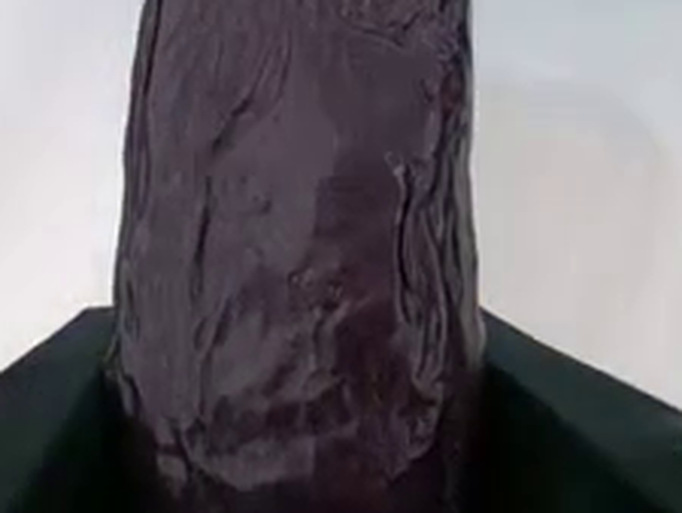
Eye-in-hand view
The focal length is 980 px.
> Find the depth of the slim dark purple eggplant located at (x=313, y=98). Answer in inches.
3.1 in from the camera.
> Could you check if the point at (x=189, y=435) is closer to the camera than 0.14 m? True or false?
True.
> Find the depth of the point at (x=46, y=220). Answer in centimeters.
It's roughly 22.9 cm from the lens.
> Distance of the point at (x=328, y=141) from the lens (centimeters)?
Looks like 7.7 cm.
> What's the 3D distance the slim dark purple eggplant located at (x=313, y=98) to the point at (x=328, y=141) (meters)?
Roughly 0.004 m in a straight line.
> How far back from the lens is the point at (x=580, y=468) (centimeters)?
Depth: 7.9 cm.
